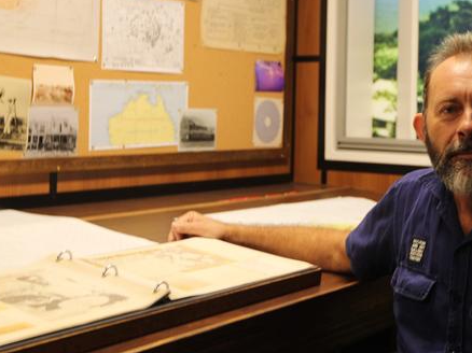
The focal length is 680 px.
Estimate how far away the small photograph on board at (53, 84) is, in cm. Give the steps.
Endpoints: (32, 84), (74, 84)
Physical size ≈ 11.5 cm
Apparent size = 74 - 32 = 42 px
Depth = focal length · physical size / apparent size = 680 · 11.5 / 42 = 186.2 cm
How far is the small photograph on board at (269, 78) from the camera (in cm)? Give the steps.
Endpoints: (269, 60), (269, 91)
Physical size ≈ 11.9 cm
Apparent size = 91 - 60 = 31 px
Depth = focal length · physical size / apparent size = 680 · 11.9 / 31 = 261.0 cm
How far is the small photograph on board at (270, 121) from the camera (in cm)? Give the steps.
Endpoints: (268, 96), (267, 147)
Physical size ≈ 19.6 cm
Apparent size = √((268 - 267)² + (147 - 96)²) = 51 px
Depth = focal length · physical size / apparent size = 680 · 19.6 / 51 = 261.3 cm
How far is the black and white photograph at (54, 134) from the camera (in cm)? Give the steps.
Endpoints: (27, 131), (78, 131)
Physical size ≈ 14.0 cm
Apparent size = 78 - 27 = 51 px
Depth = focal length · physical size / apparent size = 680 · 14.0 / 51 = 186.7 cm
